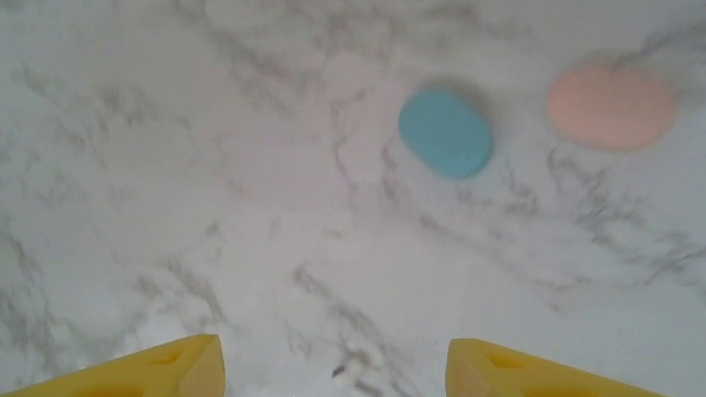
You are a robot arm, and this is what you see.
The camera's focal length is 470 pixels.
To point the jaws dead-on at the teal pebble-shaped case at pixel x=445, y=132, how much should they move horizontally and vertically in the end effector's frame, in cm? Move 6.3 centimetres right and 2.5 centimetres down.
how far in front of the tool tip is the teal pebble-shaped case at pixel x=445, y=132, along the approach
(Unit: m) Looks like 0.188 metres.
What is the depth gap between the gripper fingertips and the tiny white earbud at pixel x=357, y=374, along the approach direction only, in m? That'd be 0.144 metres.
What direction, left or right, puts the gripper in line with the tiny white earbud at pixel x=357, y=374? right
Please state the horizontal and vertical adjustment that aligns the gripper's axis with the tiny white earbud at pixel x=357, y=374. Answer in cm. You'd move 1.3 centimetres right and 17.6 centimetres down.
